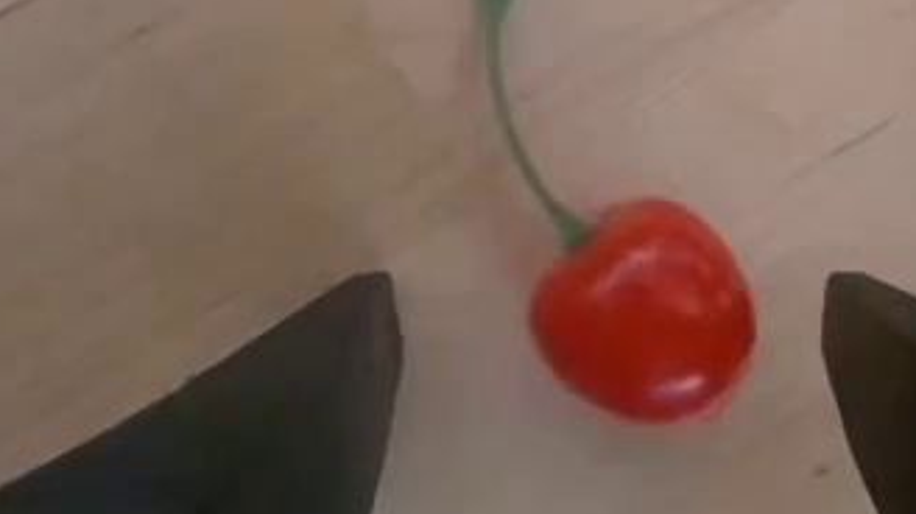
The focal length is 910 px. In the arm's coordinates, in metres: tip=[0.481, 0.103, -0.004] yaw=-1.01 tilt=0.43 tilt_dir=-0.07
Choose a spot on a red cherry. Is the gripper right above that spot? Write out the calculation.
Red cherry: pixel (646, 308)
Where the gripper would land: (591, 316)
Gap right in the picture ≈ 0.002 m
Gap up in the picture ≈ 0.003 m
Picture right, in the arm's axes = (cos(yaw), sin(yaw)) = (cos(-1.01), sin(-1.01)) = (0.532, -0.847)
Picture up, in the arm's axes = (-sin(yaw), cos(yaw)) = (0.847, 0.532)
Move = gap right × picture right + gap up × picture up = 0.002 × (0.532, -0.847) + 0.003 × (0.847, 0.532) = (0.004, 0.000) m
Goal = tip + move = (0.481, 0.103) + (0.004, 0.000) = (0.485, 0.103) m
Distance to move = √(0.004² + 0.000²) = 0.004 m
Lined up (within 0.02 m)? 0.004 < 0.02, so yes
